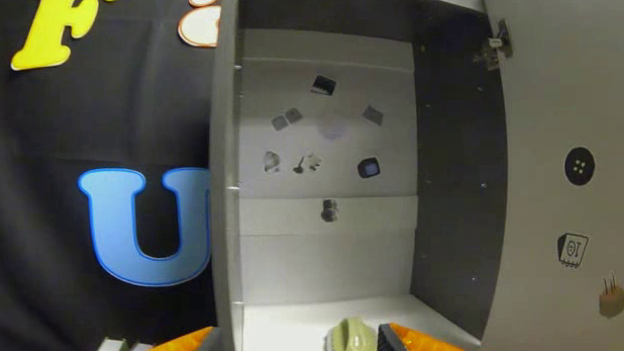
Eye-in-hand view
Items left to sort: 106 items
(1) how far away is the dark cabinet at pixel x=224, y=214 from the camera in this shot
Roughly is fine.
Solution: The camera is 28 cm from the dark cabinet at pixel x=224, y=214.
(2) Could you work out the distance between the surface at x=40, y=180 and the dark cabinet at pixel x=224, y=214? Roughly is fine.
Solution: ~60 cm
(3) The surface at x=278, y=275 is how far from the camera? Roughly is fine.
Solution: About 59 cm.
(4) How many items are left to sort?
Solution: There are 106 items left to sort.
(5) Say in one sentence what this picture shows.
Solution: An open cabinet with small stickers or pictures on its pale inside, next to a black cloth with colourful letters on it.
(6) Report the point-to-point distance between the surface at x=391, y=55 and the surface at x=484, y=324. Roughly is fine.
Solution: My estimate is 62 cm.
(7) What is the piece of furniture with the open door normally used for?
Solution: Storing things
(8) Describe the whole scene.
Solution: A dark-edged cabinet stands open, and small dark pictures or stickers are dotted over its pale back and the inside of its door. To the left is black fabric with a large blue letter and a yellow letter on it. At the bottom edge are the orange tips of a gripper, with a pale green object between them.
